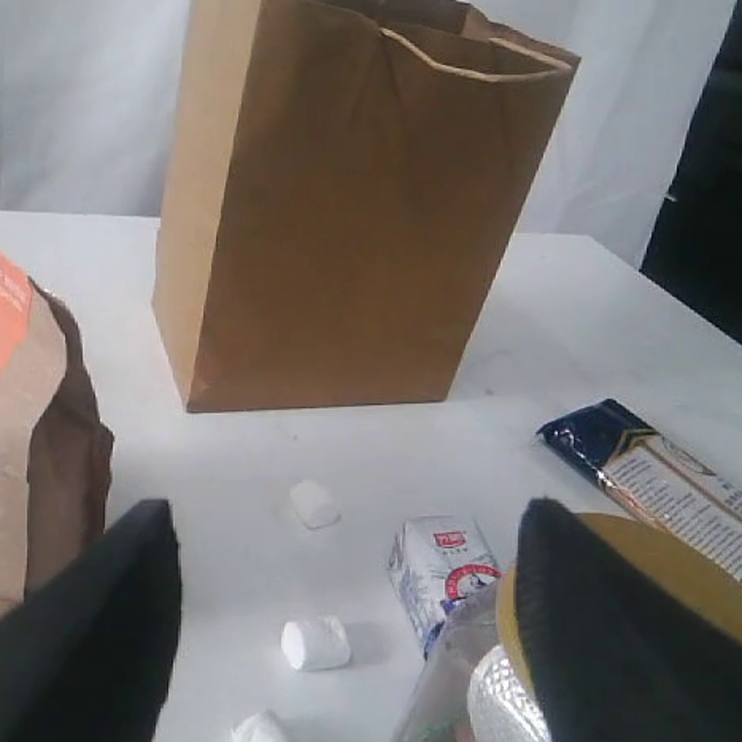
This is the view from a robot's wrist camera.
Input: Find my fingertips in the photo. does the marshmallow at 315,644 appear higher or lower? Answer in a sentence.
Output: The marshmallow at 315,644 is lower in the photo.
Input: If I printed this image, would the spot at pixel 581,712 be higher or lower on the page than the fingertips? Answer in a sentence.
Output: The spot at pixel 581,712 is lower in the image.
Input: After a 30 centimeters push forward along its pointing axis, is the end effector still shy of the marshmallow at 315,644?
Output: No
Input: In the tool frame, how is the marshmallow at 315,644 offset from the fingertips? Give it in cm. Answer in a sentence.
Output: It's 1.4 centimeters to the left, 20.2 centimeters down and 21.1 centimeters forward in the gripper's frame.
